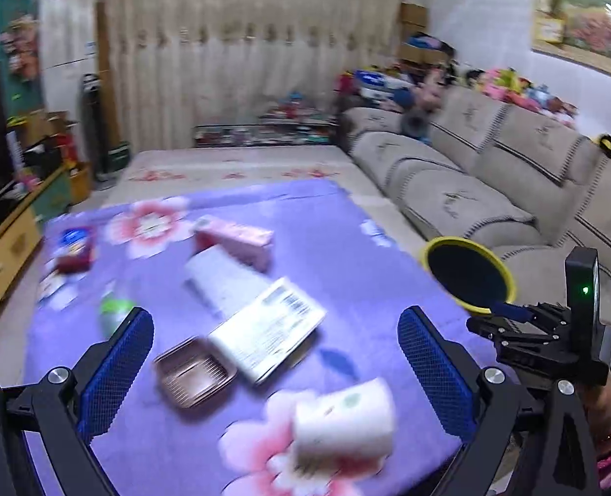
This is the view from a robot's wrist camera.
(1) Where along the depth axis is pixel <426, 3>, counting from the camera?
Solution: 2.15 metres
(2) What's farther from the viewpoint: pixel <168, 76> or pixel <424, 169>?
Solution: Pixel <168, 76>
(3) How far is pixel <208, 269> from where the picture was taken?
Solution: 0.39 metres
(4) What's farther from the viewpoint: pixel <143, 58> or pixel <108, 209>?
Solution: Pixel <143, 58>
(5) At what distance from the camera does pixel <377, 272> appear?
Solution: 0.47 metres
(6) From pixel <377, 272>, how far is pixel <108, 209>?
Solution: 0.50 metres
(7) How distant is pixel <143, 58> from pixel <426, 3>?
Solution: 2.84 metres
